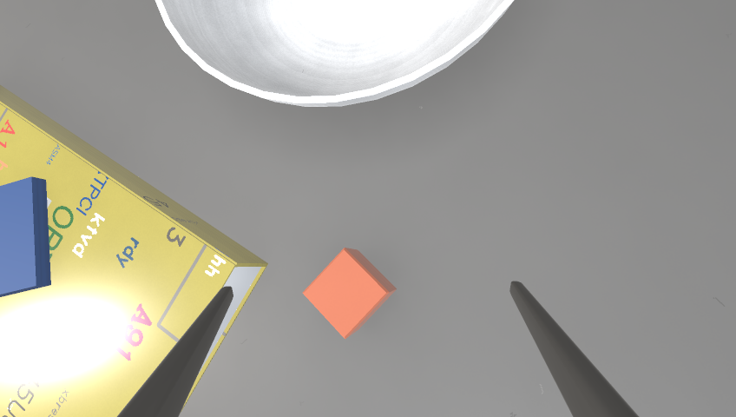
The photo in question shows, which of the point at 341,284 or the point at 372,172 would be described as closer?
the point at 341,284

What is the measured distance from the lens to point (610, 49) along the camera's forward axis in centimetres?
18.9

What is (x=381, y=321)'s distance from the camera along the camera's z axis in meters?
0.192

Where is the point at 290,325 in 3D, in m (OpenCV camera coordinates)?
(-0.040, 0.061, 0.201)

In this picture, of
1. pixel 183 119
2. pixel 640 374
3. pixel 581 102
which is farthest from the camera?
pixel 183 119

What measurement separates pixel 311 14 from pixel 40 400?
24.2 centimetres

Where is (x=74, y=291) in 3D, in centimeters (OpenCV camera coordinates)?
(-14.6, 4.1, 19.1)

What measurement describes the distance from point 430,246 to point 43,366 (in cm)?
19.8

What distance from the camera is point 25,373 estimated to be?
19.0 cm

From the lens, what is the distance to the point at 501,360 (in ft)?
0.585

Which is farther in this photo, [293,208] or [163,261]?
[293,208]

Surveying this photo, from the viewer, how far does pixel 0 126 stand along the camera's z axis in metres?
0.216

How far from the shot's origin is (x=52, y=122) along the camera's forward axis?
242mm

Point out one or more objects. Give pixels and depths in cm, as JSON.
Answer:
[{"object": "block", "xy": [349, 291], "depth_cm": 16.9}, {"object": "book", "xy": [104, 277], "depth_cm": 18.9}]

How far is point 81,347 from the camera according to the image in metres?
0.186

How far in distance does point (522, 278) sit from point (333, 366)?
0.102m

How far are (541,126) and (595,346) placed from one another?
10.5 centimetres

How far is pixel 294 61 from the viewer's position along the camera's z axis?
211 millimetres
